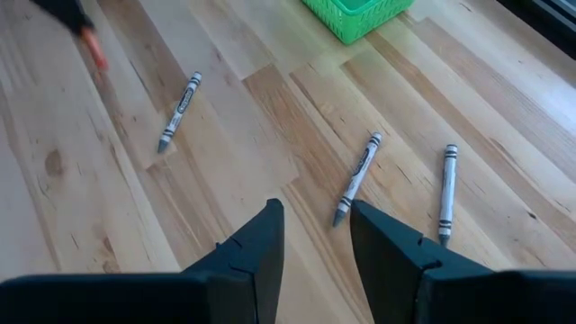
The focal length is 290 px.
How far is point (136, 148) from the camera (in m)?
0.282
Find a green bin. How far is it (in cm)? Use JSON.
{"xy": [351, 17], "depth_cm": 25.3}
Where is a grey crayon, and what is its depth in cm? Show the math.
Pixel: (194, 81)
Edges: (159, 152), (199, 73)
Span in pixels = sqrt((199 - 159)^2 + (152 - 73)^2) = 89 px
Physical span ≈ 9.2 cm
Distance = focal length * physical span / span in pixels = 290 * 9.2 / 89 = 30.0 cm
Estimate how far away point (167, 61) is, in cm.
31.4
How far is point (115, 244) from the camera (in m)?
0.251
